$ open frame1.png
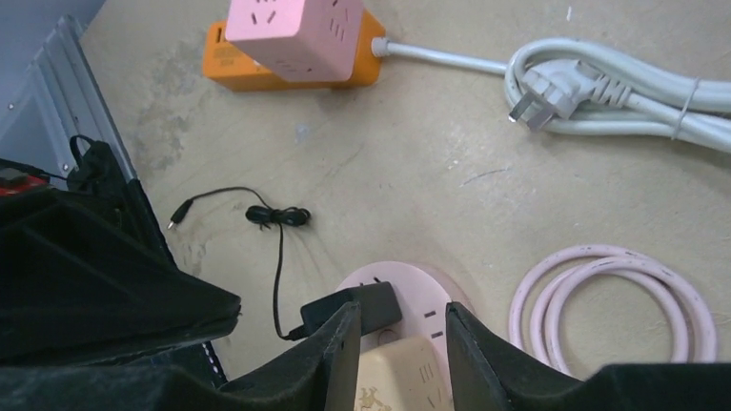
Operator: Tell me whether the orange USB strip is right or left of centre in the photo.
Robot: left
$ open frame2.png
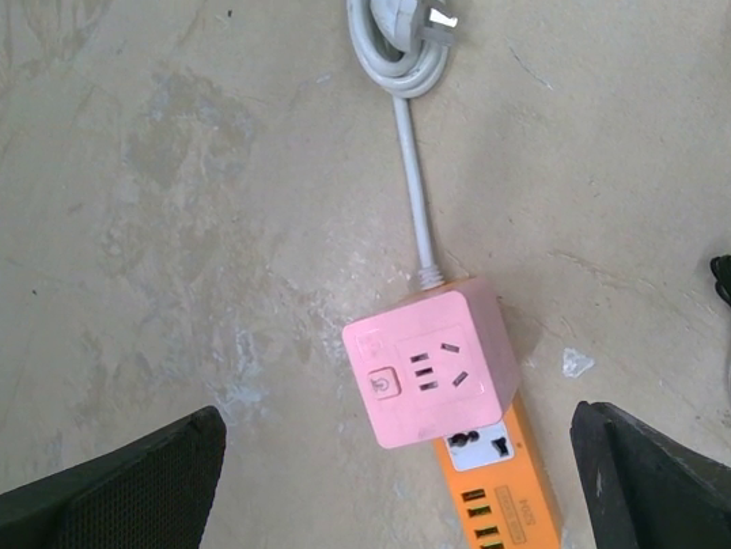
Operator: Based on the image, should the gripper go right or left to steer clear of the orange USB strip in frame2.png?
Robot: left
